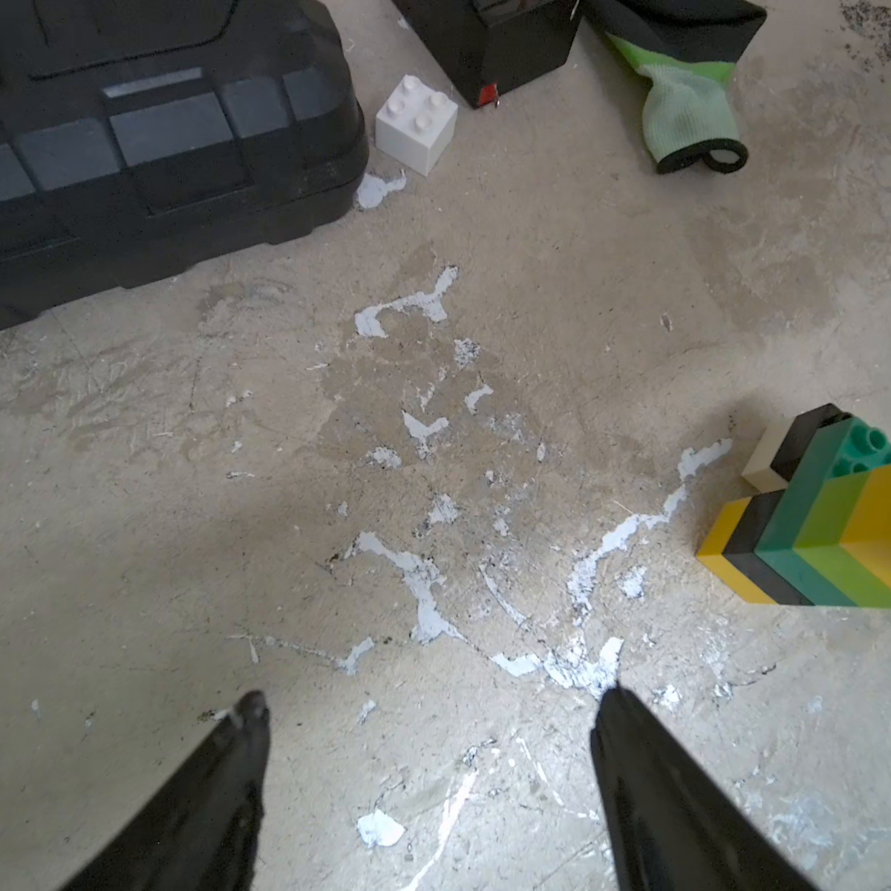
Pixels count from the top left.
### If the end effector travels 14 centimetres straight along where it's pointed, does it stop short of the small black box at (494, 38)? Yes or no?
yes

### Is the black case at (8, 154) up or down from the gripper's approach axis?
To aim directly at the black case at (8, 154), the end effector must shift, in its own frame, up.

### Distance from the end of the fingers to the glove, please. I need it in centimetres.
Measured from the fingertips, the glove is 31.7 centimetres away.

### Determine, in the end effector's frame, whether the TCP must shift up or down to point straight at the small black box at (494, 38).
For pointing at the small black box at (494, 38), the required vertical shift in the gripper's own frame is up.

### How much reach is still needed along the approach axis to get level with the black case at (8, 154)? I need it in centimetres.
Only counting the approach direction, the black case is forward of the fingertip plane by 11.7 centimetres.

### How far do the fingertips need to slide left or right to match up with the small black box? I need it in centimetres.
The side offset from the fingertips to the small black box works out to 2.5 centimetres right.

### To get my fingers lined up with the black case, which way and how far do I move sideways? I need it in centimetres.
Seen from the wrist camera, the black case is offset from the fingertips by 13.9 centimetres left.

